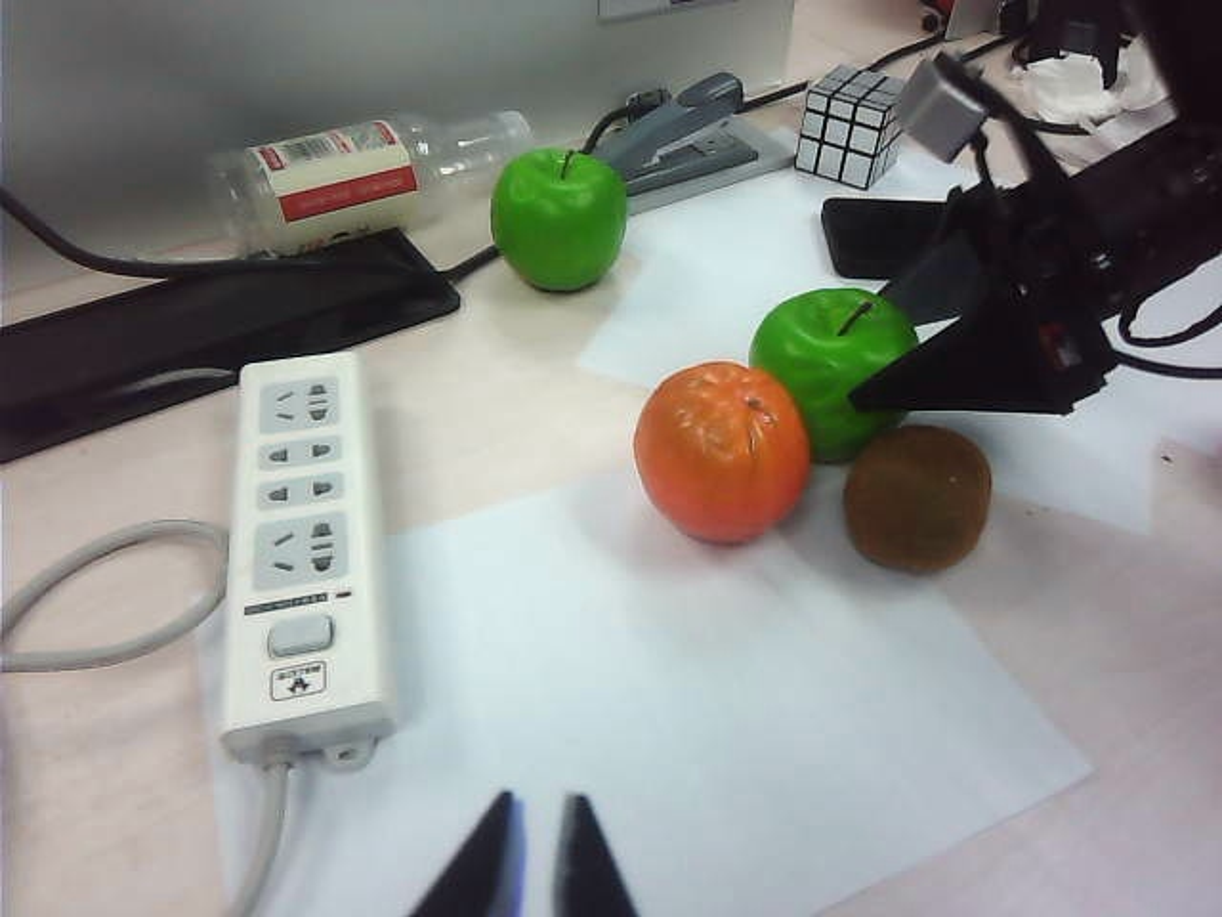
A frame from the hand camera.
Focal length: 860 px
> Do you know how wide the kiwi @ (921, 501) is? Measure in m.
Somewhere near 0.060 m.
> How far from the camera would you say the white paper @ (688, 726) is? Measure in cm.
It's about 33.2 cm away.
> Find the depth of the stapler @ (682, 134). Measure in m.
Around 0.602 m.
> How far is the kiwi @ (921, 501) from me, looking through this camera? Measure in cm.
That's 35.9 cm.
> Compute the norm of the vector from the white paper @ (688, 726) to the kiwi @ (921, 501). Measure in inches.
Close to 5.2 in.
